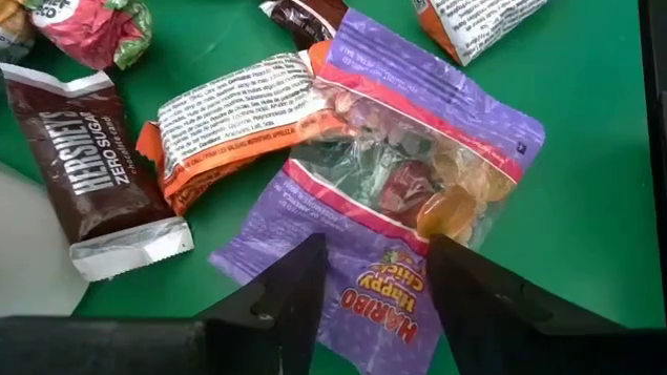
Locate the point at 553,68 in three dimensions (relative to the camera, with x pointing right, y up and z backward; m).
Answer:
(0.080, 0.043, -0.123)

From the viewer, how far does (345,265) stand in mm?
98

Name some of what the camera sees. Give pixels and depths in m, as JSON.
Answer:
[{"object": "purple Haribo bag", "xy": [418, 199], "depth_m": 0.099}]

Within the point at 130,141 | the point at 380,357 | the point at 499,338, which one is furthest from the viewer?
the point at 130,141

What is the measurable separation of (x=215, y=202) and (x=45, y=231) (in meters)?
0.045

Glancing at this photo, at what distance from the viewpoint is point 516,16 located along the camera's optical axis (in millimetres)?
118

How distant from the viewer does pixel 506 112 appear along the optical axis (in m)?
0.107

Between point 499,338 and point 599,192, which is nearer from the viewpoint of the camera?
point 499,338

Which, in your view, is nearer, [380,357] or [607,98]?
[380,357]

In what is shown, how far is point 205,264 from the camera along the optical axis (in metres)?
0.108

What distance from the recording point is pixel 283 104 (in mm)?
100

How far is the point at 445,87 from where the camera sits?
4.10 inches

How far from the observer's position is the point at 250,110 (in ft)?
0.324

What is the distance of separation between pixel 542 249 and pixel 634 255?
1.10 inches

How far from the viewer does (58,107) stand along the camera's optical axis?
0.108 metres

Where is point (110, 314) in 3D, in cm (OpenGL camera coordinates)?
(-7.0, -4.0, -10.6)

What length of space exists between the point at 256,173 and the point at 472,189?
2.73 inches

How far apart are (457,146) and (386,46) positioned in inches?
1.44
